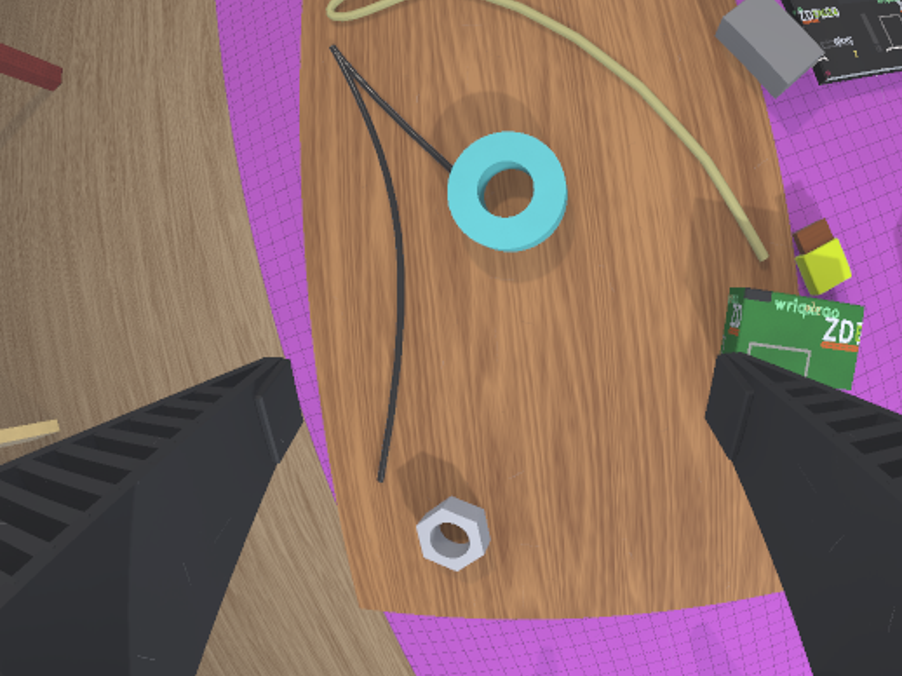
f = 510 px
> What's the approach-axis offset to the box seen at (796,333) from the fingertips, in meters?
0.124 m
> Please give the three-axis offset from the jaws to the block seen at (768,42). [meters]
right by 0.155 m, up by 0.104 m, forward by 0.189 m
> How far is the roll of tape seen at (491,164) laterally from where the fingertips are, in meters?
left by 0.006 m
> Measure the sideways offset of the plug from the jaws. [meters]
right by 0.180 m
> Where is the box seen at (796,333) left-right relative to the gripper fingers, and how far, in meters?
right by 0.155 m
> In which direction and by how much should the end effector translate sideways to align with the nut seen at (448,547), in meters?
left by 0.031 m
